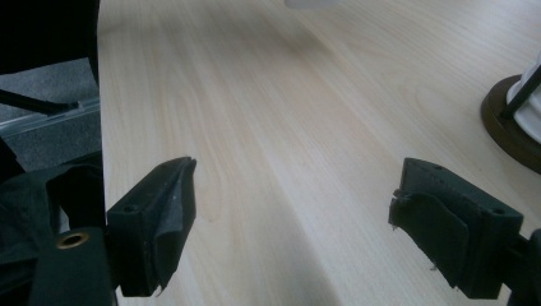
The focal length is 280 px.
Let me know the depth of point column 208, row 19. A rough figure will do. Maybe 0.32 m.
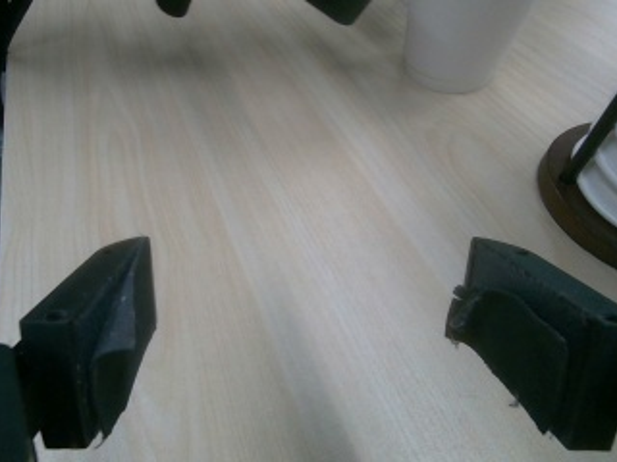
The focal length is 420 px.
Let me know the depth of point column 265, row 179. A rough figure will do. Maybe 0.23 m.
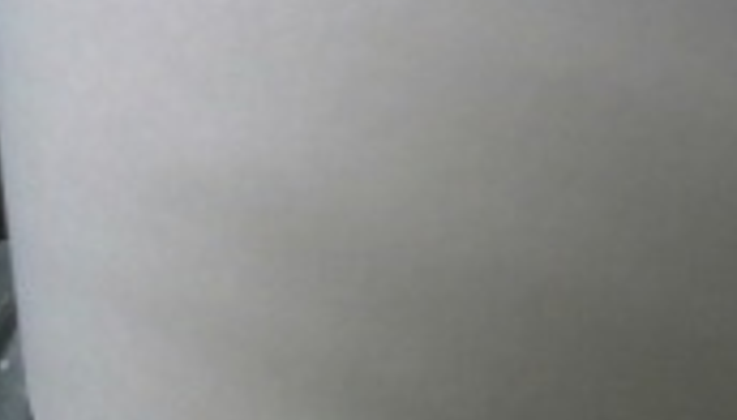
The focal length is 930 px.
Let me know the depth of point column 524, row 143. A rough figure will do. Maybe 0.04 m.
